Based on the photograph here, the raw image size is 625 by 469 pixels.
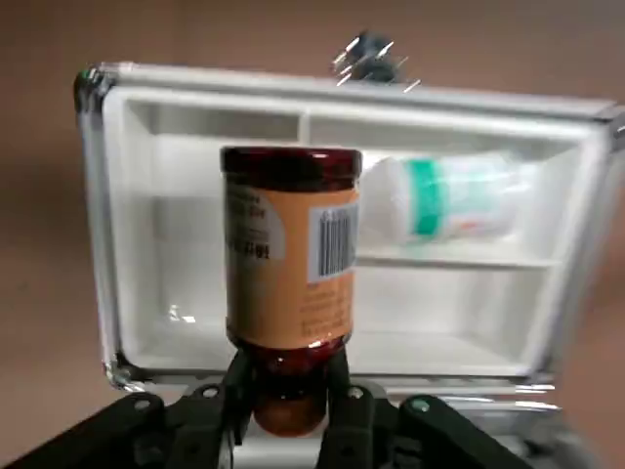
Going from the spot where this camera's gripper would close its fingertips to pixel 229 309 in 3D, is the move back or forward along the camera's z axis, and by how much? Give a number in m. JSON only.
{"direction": "back", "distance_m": 0.029}

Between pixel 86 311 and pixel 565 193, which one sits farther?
pixel 86 311

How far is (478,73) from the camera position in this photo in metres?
0.283

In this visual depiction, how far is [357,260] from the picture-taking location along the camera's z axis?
0.786 ft

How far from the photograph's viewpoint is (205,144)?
0.211m

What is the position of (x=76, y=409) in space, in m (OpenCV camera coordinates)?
(-0.220, 0.157, 0.348)

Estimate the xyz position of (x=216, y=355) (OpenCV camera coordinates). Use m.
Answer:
(-0.056, 0.066, 0.217)

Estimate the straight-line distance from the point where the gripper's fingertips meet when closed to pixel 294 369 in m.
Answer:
0.035

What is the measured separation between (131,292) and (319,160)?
0.143 meters

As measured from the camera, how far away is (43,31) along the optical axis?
9.95 inches

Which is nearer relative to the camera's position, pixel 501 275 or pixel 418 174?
pixel 418 174

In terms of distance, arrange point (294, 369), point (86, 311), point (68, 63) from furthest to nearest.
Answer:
point (86, 311) → point (68, 63) → point (294, 369)

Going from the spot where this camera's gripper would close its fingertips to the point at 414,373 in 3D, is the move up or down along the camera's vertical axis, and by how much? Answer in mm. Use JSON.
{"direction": "down", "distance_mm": 30}

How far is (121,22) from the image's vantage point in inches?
10.02

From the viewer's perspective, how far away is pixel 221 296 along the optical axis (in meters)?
0.241

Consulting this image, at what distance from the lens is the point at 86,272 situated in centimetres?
30.7

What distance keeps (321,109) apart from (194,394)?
12.7cm

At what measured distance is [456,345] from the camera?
249 millimetres

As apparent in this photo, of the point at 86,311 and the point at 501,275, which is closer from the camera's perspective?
the point at 501,275

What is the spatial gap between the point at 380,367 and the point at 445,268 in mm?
77

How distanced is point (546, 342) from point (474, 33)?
0.715ft

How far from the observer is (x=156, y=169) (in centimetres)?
21.2

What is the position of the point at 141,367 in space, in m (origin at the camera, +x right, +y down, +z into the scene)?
(-0.095, 0.070, 0.206)

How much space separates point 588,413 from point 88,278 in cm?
50.8

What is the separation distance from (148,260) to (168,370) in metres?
0.063

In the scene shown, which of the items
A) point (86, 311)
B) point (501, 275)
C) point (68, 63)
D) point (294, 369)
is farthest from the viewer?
point (86, 311)

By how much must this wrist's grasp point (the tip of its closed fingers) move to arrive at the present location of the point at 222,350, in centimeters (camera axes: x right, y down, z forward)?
(-4.6, 1.4, 6.6)
